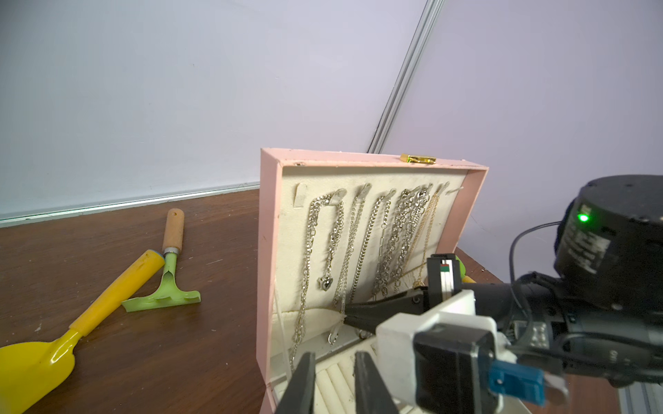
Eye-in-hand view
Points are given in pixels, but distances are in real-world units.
**What's the as-the-crow-flies distance from the spot at <185, 330> to the spot at <121, 248>? Tell me briefly.**
Straight line: 6.3 inches.

**The spot at <141, 100> from the spot at <526, 84>, distance? Tell me briefly.**
Looks like 27.8 inches.

**Which is the more faraway one, the spot at <141, 100> or the spot at <526, 84>? Tell me briefly.**
I'd go with the spot at <526, 84>.

